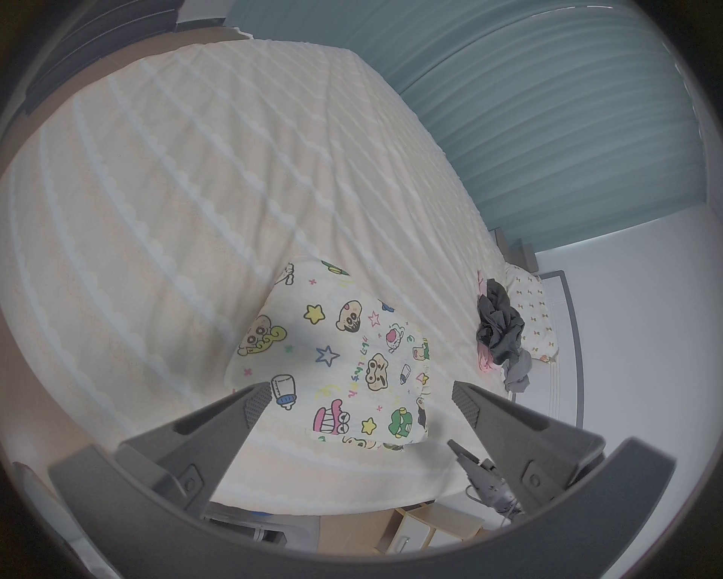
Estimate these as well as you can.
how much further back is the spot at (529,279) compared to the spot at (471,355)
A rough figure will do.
565 mm.

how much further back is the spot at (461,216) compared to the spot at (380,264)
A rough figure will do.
425 mm.

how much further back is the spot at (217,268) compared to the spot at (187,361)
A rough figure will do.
44 mm.

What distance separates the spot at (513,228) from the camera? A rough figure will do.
1422 mm.

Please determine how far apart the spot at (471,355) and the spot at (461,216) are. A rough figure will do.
594 mm.

